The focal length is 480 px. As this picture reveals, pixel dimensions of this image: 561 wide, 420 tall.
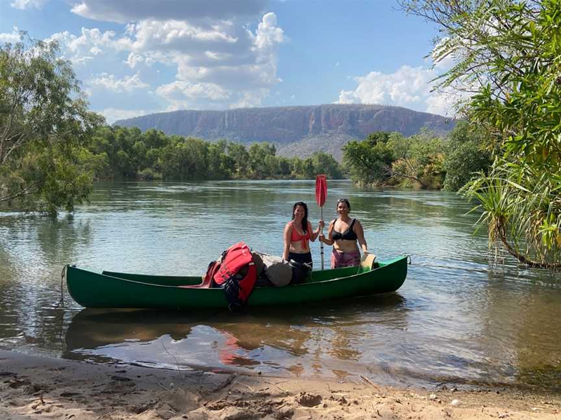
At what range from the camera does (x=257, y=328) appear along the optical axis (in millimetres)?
7004

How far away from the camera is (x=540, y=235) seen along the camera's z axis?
279 inches

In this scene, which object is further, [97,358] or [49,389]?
[97,358]

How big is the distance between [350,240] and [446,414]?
4961 millimetres

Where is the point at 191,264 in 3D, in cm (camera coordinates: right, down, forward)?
(-230, 141, 1247)

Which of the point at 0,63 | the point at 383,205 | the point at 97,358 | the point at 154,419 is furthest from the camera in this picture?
the point at 383,205

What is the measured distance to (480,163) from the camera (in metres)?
45.9

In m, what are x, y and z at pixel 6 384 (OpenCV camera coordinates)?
(-2.53, 1.62, 4.44)

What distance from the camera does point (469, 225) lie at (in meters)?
21.5

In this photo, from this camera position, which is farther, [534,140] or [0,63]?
[0,63]

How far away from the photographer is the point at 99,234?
17469 millimetres

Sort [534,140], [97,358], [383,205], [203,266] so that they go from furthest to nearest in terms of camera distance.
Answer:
[383,205] → [203,266] → [97,358] → [534,140]

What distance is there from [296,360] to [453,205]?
28849mm

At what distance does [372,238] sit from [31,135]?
12.9 m

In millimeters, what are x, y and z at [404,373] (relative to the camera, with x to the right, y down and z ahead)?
(1401, 1849, 5445)

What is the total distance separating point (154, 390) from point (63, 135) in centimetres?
1623

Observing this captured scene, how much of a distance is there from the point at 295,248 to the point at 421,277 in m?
4.46

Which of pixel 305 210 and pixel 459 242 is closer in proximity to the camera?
pixel 305 210

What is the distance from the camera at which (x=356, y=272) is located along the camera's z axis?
889 centimetres

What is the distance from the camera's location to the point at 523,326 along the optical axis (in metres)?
7.42

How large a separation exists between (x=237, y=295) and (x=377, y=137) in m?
75.2

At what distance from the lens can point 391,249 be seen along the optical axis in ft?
49.9

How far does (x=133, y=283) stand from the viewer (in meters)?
7.13
